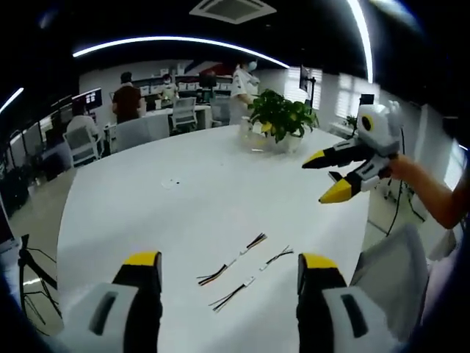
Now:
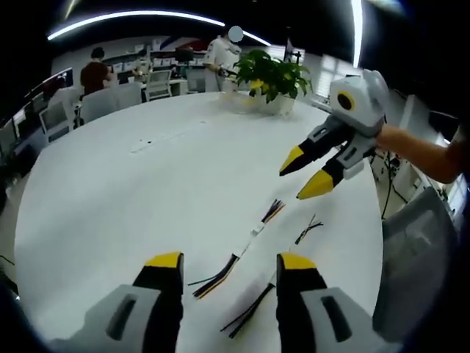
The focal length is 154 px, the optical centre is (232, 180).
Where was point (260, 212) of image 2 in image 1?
[248, 240]
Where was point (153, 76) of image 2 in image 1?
[178, 102]
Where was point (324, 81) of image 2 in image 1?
[342, 101]
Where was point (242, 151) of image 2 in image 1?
[246, 194]
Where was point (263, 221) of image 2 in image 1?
[247, 247]
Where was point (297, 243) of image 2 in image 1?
[268, 263]
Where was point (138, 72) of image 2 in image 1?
[164, 96]
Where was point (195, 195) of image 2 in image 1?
[208, 227]
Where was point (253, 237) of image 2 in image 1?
[239, 256]
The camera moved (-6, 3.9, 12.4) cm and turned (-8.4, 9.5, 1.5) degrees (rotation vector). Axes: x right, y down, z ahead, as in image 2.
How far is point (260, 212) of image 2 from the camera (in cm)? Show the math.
In image 1: (248, 240)
Lens distortion: small
With the camera's turn undone = (248, 240) rotated by (8.4, -9.5, -1.5) degrees = (223, 215)
Parallax in x = 223 - 260 = -37 px
Pixels from centre = 223 - 232 = -9 px
Depth = (focal length * move right - pixels from centre * move ahead) / parallax = (154 * (-6) - (-9) * 12.4) / (-37) = (-924 - (-111.6)) / (-37) = -812.4 / (-37) = 22.0 cm
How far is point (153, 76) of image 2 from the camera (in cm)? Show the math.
In image 1: (178, 102)
Lens distortion: too large to triangulate
Estimated depth: about 221.9 cm
